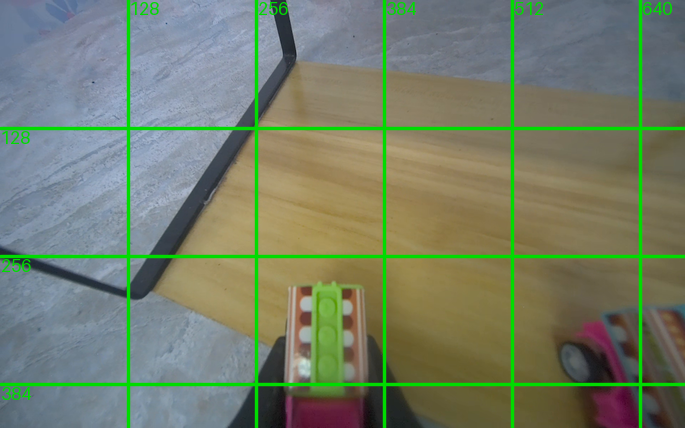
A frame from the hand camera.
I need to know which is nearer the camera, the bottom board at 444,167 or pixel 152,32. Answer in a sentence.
Measured from the camera, the closer of the bottom board at 444,167 and pixel 152,32 is the bottom board at 444,167.
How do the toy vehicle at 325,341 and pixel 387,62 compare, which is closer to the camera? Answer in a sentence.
When the toy vehicle at 325,341 and pixel 387,62 are compared by distance to the camera, the closer is the toy vehicle at 325,341.
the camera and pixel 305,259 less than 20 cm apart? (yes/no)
Yes
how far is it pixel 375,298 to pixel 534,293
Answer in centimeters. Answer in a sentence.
The distance from pixel 375,298 to pixel 534,293 is 6.8 cm.
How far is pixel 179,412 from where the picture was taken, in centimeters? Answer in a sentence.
The camera is separated from pixel 179,412 by 10.6 cm.
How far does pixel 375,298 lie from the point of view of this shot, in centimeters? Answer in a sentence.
The camera sees pixel 375,298 at a depth of 11.0 cm.
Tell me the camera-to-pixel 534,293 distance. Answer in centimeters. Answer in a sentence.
Seen from the camera, pixel 534,293 lies at a depth of 10.3 cm.
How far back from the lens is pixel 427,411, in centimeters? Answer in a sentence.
The z-distance from the camera to pixel 427,411 is 8.9 cm.
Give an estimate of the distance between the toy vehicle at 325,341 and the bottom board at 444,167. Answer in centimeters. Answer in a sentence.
The direct distance between the toy vehicle at 325,341 and the bottom board at 444,167 works out to 11.6 cm.
